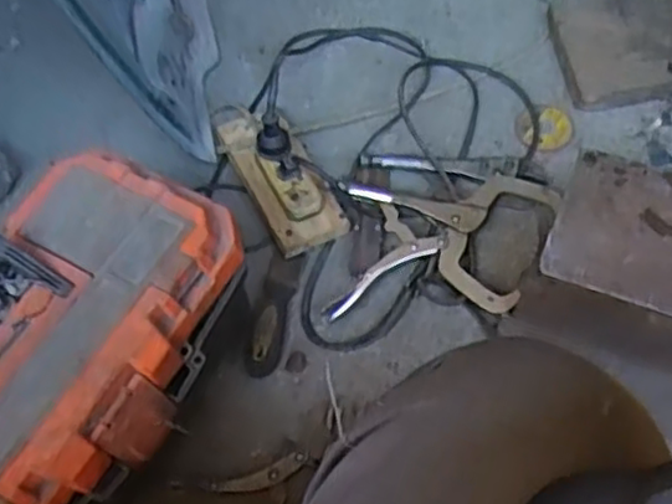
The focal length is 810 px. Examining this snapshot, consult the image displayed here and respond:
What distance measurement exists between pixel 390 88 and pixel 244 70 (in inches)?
7.72

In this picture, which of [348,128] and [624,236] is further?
[348,128]

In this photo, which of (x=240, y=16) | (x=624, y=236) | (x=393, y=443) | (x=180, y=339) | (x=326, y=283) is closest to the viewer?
(x=393, y=443)

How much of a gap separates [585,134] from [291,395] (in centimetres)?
46.9

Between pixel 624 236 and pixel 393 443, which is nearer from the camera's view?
pixel 393 443

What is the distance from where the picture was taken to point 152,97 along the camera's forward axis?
848 mm

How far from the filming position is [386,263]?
0.863m

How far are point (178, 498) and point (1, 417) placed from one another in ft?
0.686

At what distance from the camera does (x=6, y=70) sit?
1.094 meters

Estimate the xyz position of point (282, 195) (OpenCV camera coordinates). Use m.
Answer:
(-0.059, -0.063, 0.905)

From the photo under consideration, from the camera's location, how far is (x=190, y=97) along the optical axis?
97.6cm

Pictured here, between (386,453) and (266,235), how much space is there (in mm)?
609

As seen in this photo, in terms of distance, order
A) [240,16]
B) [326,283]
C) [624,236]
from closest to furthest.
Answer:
[624,236]
[326,283]
[240,16]

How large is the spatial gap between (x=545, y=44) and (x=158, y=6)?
19.12 inches

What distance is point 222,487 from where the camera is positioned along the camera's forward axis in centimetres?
79.9

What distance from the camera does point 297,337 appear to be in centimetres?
86.3

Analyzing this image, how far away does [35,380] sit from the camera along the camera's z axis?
0.646 m

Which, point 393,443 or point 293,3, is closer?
point 393,443

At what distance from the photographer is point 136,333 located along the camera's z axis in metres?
0.659

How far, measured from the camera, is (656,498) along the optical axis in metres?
0.194

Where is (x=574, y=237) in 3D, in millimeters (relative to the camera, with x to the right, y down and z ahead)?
(182, -11, 608)

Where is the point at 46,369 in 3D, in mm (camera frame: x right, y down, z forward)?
(-228, 92, 650)

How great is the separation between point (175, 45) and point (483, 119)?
0.381 meters
